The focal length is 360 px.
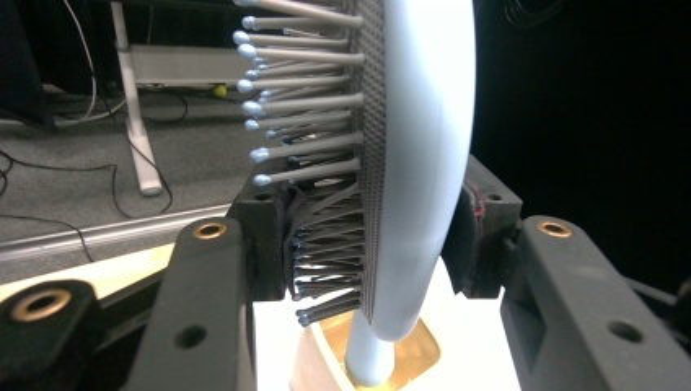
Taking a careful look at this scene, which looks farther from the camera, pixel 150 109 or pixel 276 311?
pixel 150 109

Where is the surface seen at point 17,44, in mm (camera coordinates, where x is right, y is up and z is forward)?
(-940, 433, 1008)

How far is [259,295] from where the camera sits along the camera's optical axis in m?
0.089

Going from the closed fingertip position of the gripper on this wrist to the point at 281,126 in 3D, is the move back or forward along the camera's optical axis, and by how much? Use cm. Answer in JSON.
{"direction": "back", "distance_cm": 2.3}

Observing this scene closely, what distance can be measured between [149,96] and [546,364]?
2.012m

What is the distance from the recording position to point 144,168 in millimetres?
1319

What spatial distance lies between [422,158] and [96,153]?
162.7 centimetres

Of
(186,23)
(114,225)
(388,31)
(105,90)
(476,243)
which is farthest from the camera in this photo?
(105,90)

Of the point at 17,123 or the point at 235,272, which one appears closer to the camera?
the point at 235,272

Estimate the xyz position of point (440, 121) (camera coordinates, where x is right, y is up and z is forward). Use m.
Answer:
(0.018, 0.014, 0.066)

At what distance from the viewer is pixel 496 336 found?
15.03 inches

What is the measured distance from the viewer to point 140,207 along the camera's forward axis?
122.1 centimetres

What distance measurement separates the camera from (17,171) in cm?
121.2

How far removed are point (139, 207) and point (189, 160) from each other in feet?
1.025

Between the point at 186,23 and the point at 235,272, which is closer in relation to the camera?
the point at 235,272

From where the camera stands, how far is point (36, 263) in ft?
3.349

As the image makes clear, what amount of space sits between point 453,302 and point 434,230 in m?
0.358

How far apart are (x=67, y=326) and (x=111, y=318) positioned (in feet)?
0.041

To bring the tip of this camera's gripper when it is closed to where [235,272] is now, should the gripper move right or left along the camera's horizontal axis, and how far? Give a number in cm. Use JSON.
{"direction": "left", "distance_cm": 2.5}

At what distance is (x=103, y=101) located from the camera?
153.0 cm

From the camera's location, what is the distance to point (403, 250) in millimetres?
83

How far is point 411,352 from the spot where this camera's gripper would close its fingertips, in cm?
19.4

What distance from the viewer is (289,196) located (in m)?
0.092

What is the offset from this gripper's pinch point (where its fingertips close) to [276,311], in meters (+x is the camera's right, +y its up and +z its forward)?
(-0.072, -0.117, 0.235)

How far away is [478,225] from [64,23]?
5.052 feet

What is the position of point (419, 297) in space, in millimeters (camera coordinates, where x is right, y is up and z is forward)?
(20, -27, 94)

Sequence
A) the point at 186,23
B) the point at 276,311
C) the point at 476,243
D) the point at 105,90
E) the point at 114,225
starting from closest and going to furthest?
the point at 476,243 < the point at 276,311 < the point at 114,225 < the point at 186,23 < the point at 105,90
